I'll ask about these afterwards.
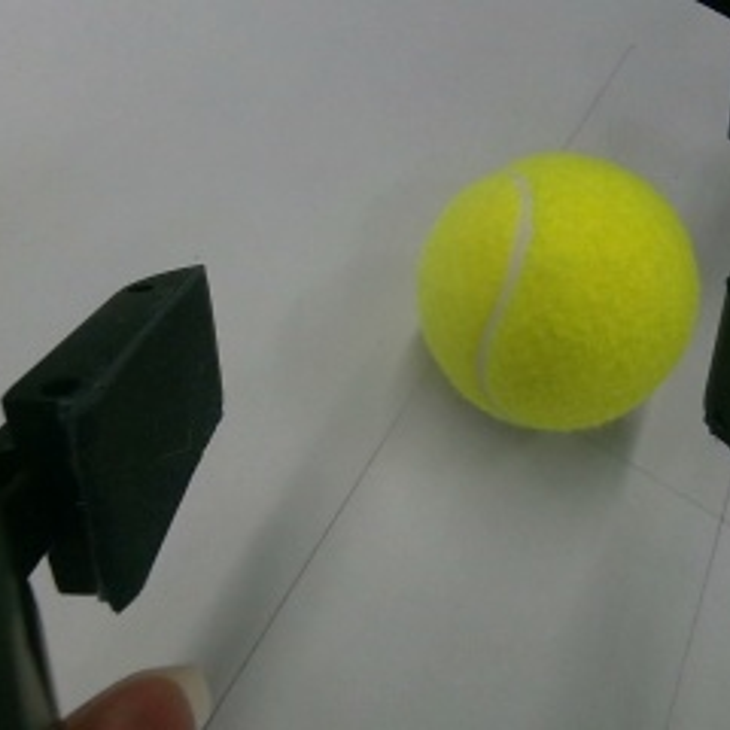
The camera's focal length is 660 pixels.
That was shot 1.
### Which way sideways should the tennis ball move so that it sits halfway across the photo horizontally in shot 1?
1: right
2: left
2

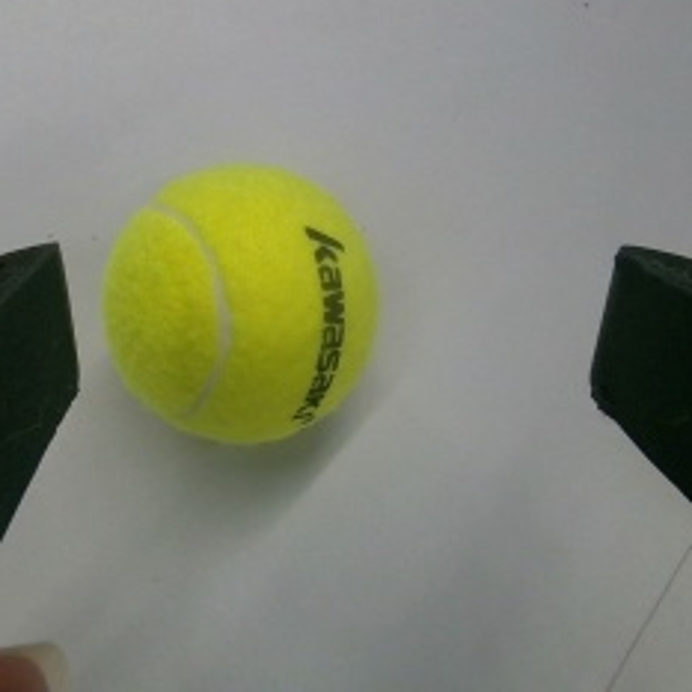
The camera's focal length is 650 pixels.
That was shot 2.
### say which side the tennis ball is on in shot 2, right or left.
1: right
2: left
2

